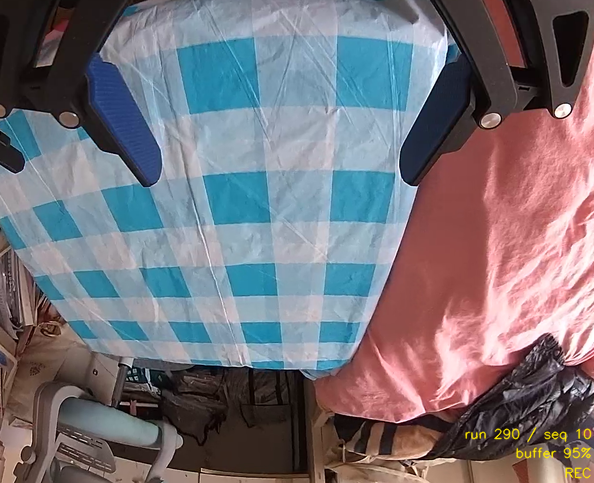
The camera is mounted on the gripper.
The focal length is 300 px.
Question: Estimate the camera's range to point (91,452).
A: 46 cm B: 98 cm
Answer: A

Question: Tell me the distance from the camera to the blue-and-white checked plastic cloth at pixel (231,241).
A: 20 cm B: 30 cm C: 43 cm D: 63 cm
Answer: B

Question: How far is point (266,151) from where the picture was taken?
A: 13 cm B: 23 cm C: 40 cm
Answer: B

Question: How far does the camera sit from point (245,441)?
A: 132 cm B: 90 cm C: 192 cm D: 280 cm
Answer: A

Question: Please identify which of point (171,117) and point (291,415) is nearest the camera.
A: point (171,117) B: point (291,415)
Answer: A

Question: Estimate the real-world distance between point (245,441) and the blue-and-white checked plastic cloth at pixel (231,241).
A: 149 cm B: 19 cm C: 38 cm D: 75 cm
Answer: A

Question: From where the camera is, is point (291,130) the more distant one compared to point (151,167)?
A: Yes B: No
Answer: A

